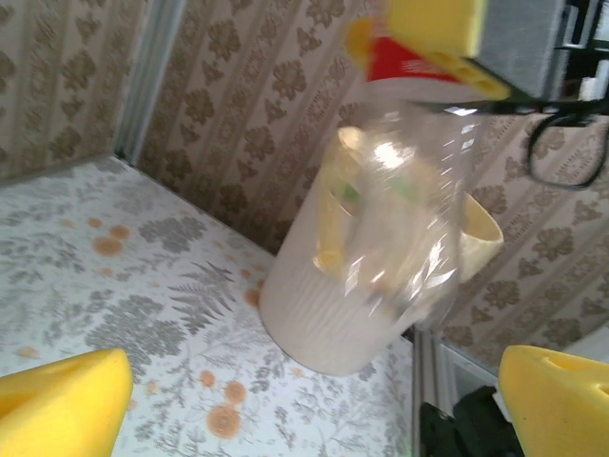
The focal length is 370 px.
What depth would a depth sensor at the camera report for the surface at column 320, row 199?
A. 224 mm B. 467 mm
B. 467 mm

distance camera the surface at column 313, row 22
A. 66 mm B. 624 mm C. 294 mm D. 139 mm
B. 624 mm

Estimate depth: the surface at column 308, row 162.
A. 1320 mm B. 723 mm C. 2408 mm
B. 723 mm

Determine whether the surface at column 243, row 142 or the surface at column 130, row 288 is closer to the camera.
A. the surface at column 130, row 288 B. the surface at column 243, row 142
A. the surface at column 130, row 288

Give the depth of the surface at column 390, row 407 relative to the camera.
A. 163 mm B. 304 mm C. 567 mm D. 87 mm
C. 567 mm

